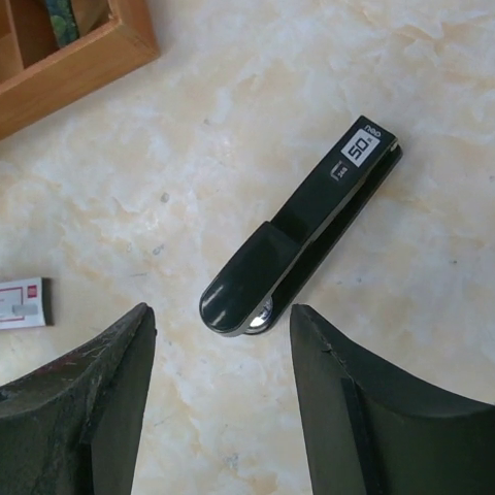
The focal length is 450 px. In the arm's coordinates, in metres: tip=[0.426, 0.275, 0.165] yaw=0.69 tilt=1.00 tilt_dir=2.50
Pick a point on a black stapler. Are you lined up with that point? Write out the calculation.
Black stapler: pixel (256, 286)
Where the gripper would land, going straight down: (305, 302)
Error right in the image ≈ -0.014 m
Error up in the image ≈ 0.010 m
Image right, in the arm's axes = (cos(yaw), sin(yaw)) = (cos(0.69), sin(0.69)) = (0.771, 0.637)
Image up, in the arm's axes = (-sin(yaw), cos(yaw)) = (-0.637, 0.771)
Move = error right × image right + error up × image up = -0.014 × (0.771, 0.637) + 0.010 × (-0.637, 0.771) = (-0.017, -0.001) m
Goal = tip + move = (0.426, 0.275) + (-0.017, -0.001) = (0.409, 0.274) m
Distance to move = √((-0.017)² + (-0.001)²) = 0.017 m
Lined up (within 0.02 m)? 0.017 < 0.02, so yes
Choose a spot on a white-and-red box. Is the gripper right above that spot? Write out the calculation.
White-and-red box: pixel (12, 299)
Where the gripper would land, going straight down: (305, 302)
Error right in the image ≈ -0.238 m
Error up in the image ≈ -0.001 m
Image right, in the arm's axes = (cos(yaw), sin(yaw)) = (cos(0.69), sin(0.69)) = (0.771, 0.637)
Image up, in the arm's axes = (-sin(yaw), cos(yaw)) = (-0.637, 0.771)
Move = error right × image right + error up × image up = -0.238 × (0.771, 0.637) + (-0.001) × (-0.637, 0.771) = (-0.183, -0.152) m
Goal = tip + move = (0.426, 0.275) + (-0.183, -0.152) = (0.243, 0.123) m
Distance to move = √((-0.183)² + (-0.152)²) = 0.238 m
Lined up (within 0.02 m)? 0.238 ≥ 0.02, so no
